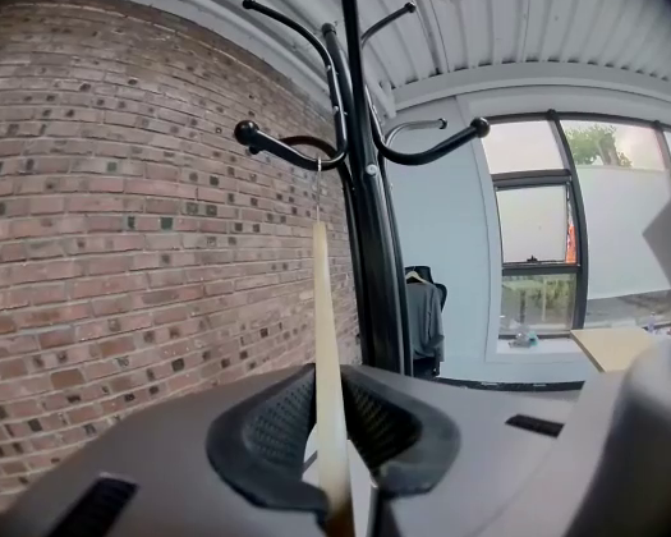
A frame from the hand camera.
Q1. point (151,258) vs point (492,157), which is further away
A1. Point (492,157) is more distant.

Q2. Between point (274,192) and point (283,313), how far is it?
A2. It comes to 60.0 cm.

Q3. Compare point (274,192) with point (249,183): which one is closer to the camera?
A3. Point (249,183) is nearer the lens.

Q4. Range to point (178,187)?
A4. Maybe 51.5 cm.

